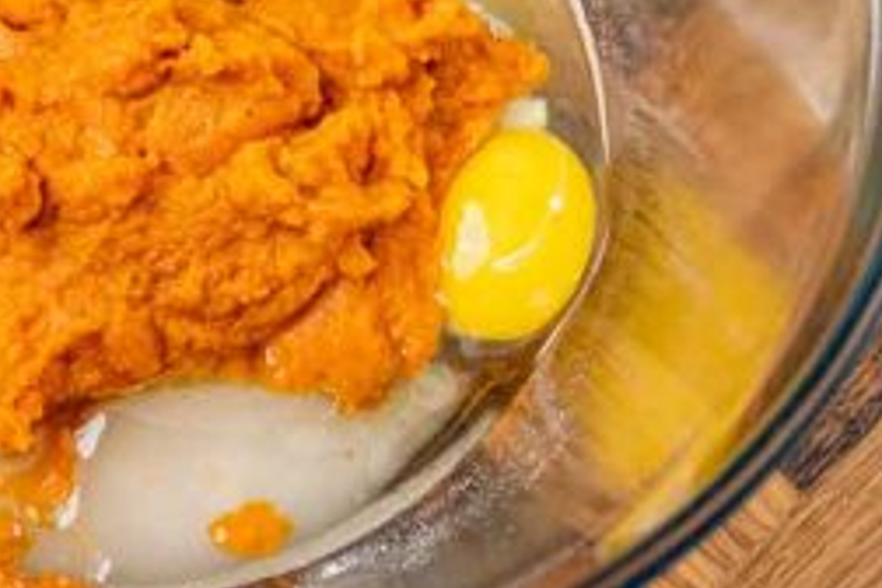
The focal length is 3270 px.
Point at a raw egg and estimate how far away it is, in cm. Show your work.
Pixel: (516, 236)
Opposite edges: (488, 337), (544, 134)
Apparent span = sqrt((544 - 488)**2 + (337 - 134)**2) = 211 px
True span ~ 4.0 cm
Distance from the camera = focal length * true span / apparent span = 3270 * 4.0 / 211 = 62.0 cm
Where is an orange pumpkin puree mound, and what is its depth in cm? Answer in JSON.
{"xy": [127, 155], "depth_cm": 59.1}
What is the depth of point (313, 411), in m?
0.614
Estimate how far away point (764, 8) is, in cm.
61.9
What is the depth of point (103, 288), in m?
0.590
